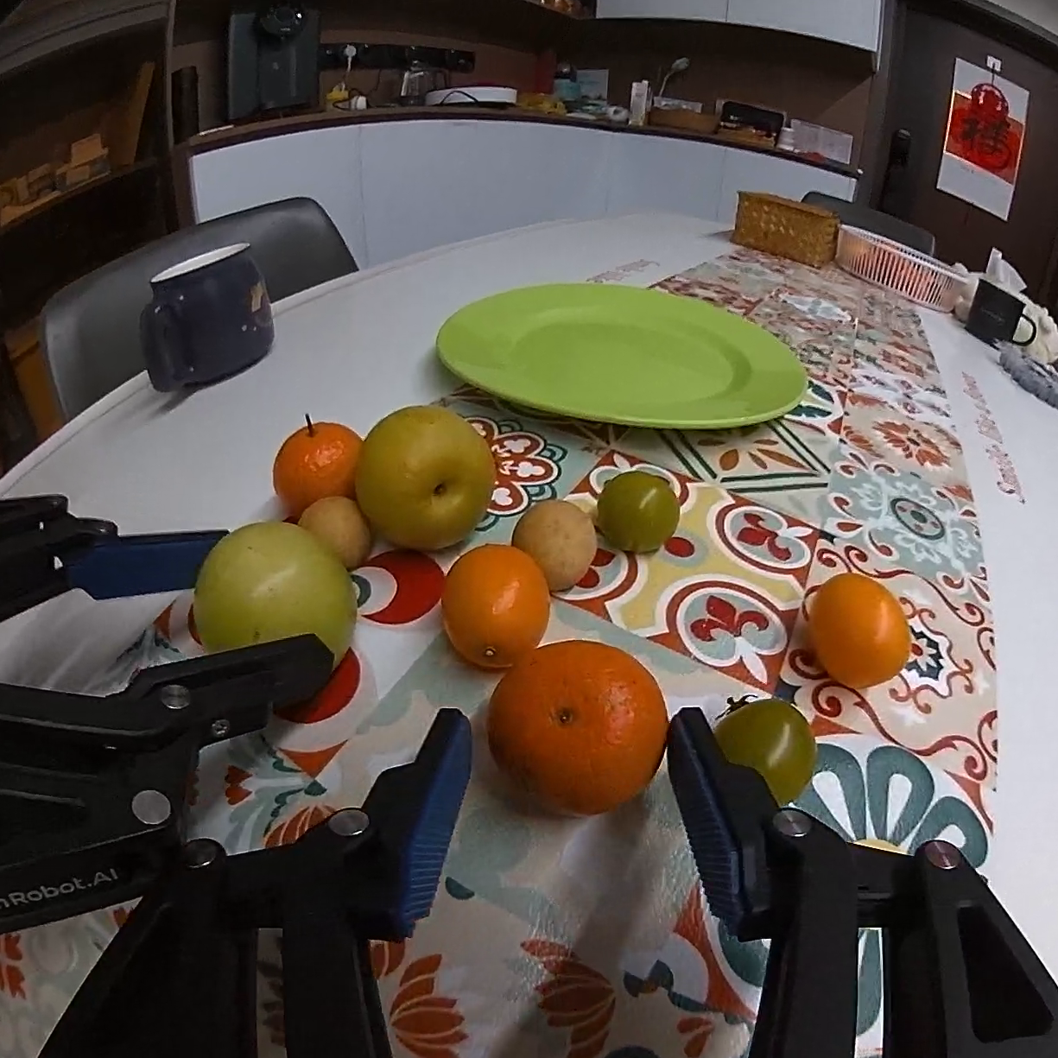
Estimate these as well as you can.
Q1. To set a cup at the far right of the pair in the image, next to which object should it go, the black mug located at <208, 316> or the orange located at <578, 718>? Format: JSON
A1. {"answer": "the orange"}

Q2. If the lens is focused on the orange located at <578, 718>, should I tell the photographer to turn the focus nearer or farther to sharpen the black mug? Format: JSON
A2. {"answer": "farther"}

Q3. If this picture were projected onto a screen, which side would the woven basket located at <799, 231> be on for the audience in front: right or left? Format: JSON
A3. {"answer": "right"}

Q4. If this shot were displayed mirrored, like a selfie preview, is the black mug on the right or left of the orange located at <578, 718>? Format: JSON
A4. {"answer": "right"}

